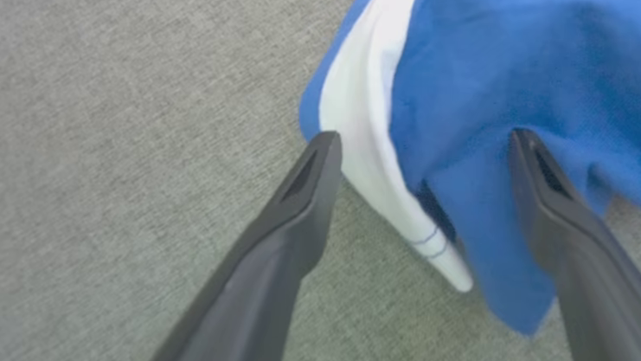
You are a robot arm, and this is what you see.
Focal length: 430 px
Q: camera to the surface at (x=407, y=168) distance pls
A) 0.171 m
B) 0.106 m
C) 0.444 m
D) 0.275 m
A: B
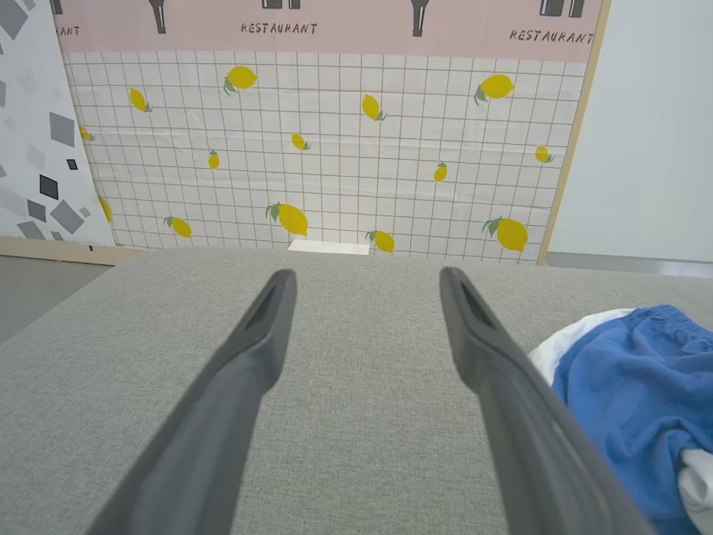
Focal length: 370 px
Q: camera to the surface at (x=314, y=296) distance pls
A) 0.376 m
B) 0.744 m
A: A
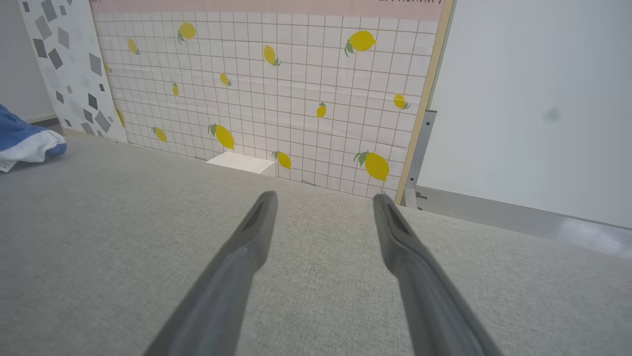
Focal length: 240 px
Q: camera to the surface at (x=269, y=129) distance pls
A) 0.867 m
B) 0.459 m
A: A
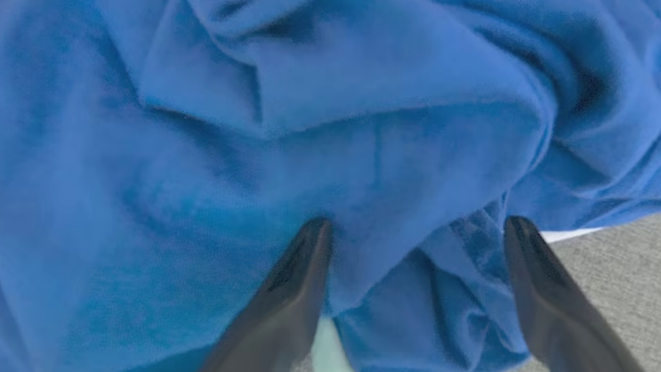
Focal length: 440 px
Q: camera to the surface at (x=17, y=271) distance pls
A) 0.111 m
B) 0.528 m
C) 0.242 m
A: A
